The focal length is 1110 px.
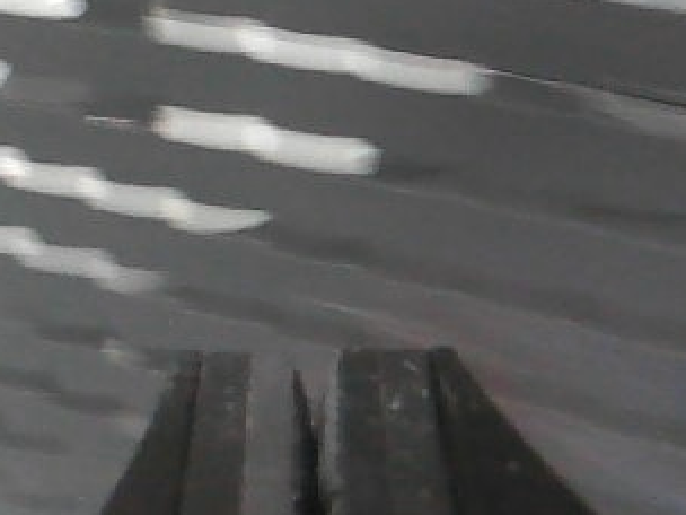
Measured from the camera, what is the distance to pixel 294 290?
0.607 ft

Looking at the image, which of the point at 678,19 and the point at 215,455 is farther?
the point at 678,19

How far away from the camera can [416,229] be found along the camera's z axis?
0.560 feet

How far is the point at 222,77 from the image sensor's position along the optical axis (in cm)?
17.2

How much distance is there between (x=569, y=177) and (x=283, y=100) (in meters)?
0.045

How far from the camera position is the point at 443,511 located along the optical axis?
0.084 meters

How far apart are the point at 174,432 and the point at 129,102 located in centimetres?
9.5

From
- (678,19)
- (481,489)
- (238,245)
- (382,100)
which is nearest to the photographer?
(481,489)

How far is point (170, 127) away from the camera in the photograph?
0.590ft

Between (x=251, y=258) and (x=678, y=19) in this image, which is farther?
(x=251, y=258)

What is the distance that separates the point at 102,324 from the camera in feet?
0.678

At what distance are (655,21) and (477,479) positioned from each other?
3.02 inches

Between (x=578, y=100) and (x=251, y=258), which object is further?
(x=251, y=258)

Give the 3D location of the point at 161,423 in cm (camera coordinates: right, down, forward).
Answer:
(-1.6, 1.4, 9.9)

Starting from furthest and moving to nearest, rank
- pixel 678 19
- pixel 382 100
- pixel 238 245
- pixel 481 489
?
pixel 238 245, pixel 382 100, pixel 678 19, pixel 481 489

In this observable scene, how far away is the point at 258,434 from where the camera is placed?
0.095 meters

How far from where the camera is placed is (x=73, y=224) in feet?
0.652

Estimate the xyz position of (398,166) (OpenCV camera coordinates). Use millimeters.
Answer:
(8, -14, 167)

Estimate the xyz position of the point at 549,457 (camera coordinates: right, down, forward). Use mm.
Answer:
(32, 31, 180)

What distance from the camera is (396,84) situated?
16.1 centimetres

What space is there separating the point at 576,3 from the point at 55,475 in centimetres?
14.8

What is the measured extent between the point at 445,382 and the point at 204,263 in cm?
9.4
